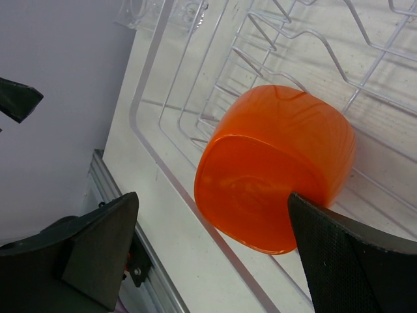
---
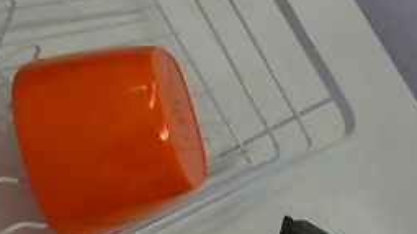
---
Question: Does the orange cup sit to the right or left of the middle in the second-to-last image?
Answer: right

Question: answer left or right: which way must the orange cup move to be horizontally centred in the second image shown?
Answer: right

